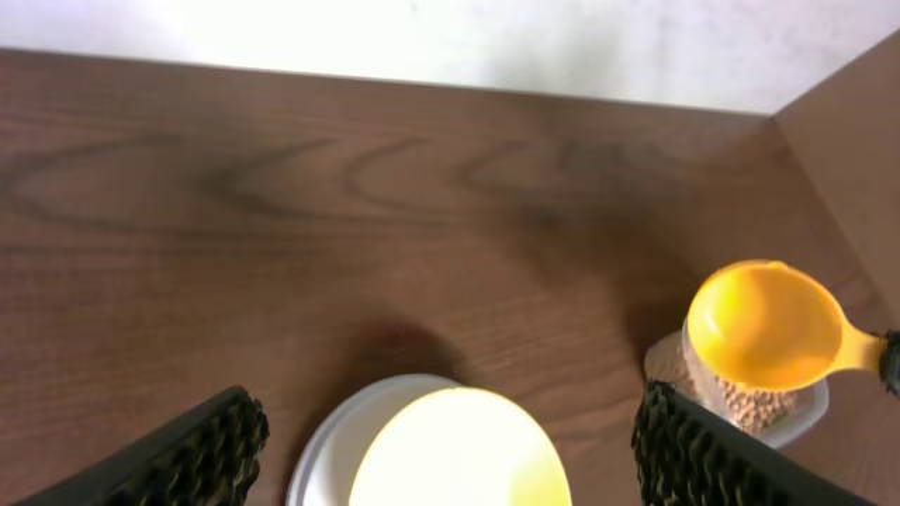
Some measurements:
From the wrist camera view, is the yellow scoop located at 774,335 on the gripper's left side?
No
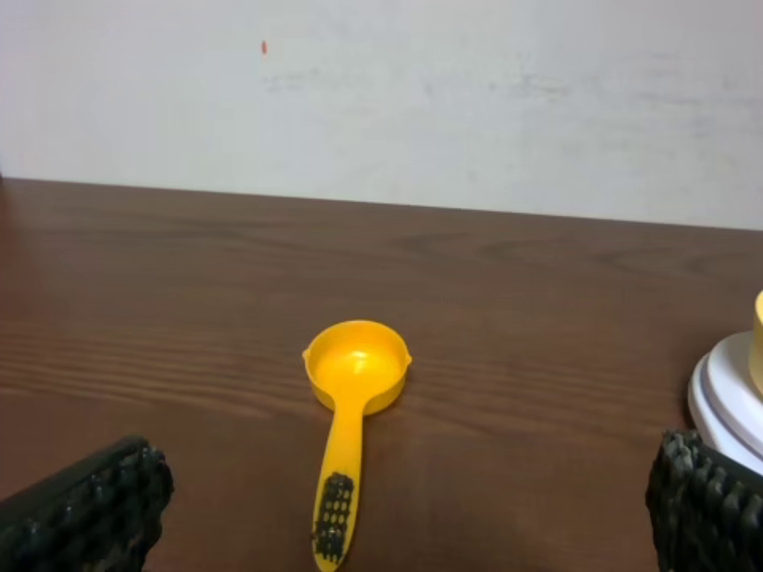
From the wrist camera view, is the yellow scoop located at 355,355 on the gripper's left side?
Yes
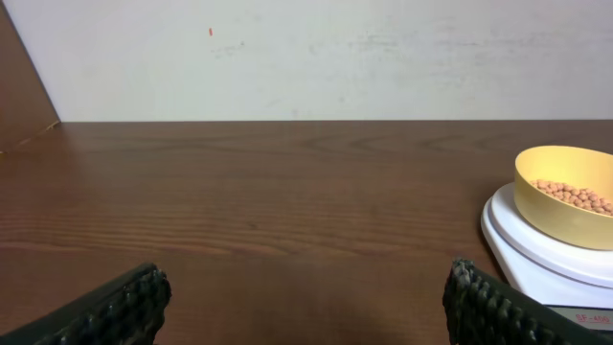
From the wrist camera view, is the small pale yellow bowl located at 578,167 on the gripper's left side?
No
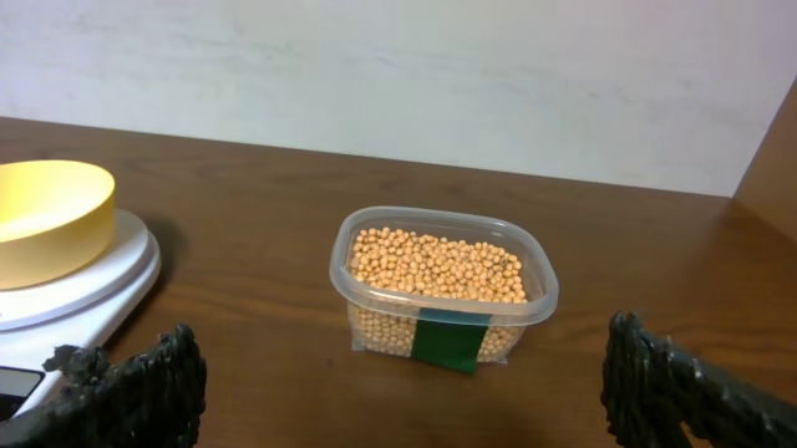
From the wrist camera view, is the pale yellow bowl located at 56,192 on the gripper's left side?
Yes
